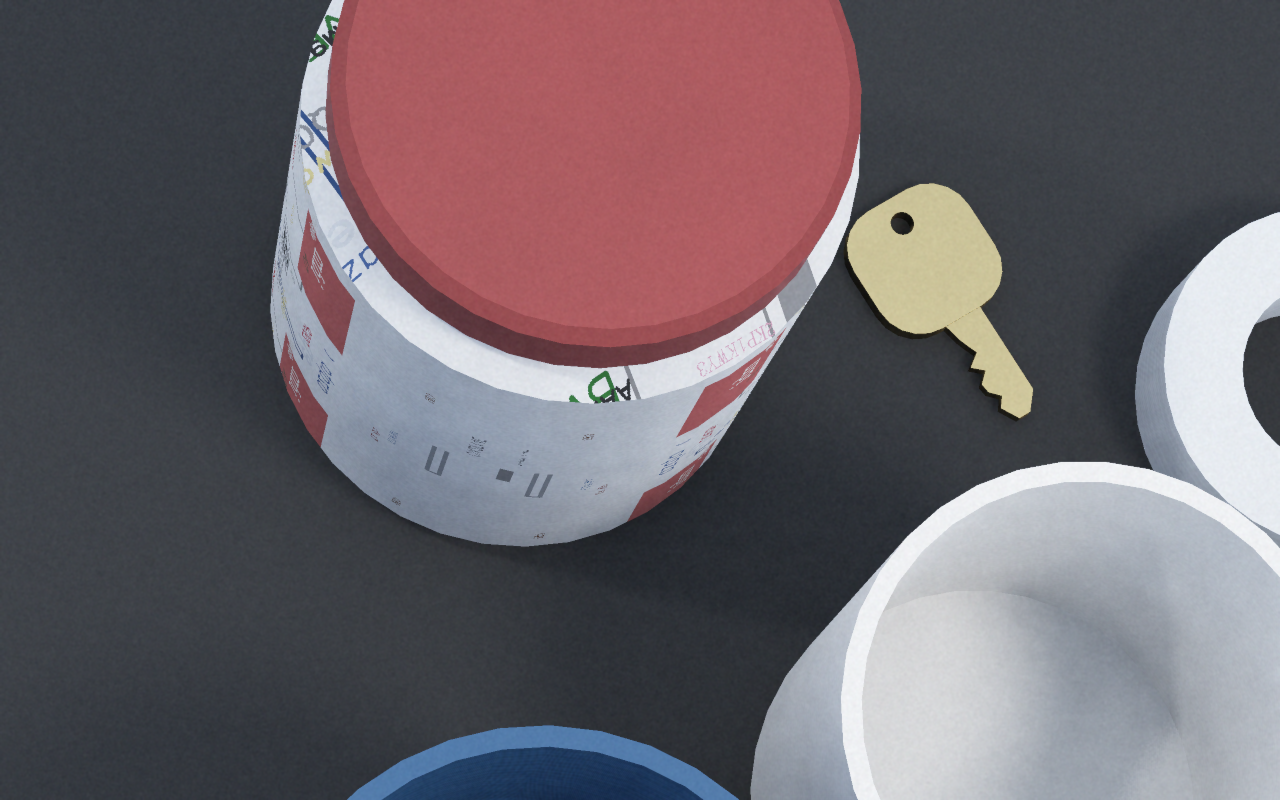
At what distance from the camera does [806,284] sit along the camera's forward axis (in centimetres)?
56.6

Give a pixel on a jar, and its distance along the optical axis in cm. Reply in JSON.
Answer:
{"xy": [553, 244], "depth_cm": 54.3}

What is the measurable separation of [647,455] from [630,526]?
0.058 m

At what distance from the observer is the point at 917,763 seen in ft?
2.126

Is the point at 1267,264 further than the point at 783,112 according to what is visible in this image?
Yes

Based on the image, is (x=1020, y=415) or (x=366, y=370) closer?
(x=366, y=370)

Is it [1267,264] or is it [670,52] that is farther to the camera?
[1267,264]

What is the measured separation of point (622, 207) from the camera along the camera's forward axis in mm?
545

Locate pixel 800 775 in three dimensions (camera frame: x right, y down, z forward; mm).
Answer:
(24, 56, 602)

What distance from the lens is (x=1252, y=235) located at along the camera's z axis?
0.663 metres

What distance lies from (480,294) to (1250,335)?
18.7cm

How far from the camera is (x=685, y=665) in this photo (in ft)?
2.137

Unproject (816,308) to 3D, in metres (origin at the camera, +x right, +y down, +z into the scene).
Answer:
(0.030, -0.015, 0.670)

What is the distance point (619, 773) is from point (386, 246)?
83 millimetres

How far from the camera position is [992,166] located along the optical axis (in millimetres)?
680

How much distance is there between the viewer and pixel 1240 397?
65.6 cm

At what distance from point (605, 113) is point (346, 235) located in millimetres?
41

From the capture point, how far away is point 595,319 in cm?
54.1
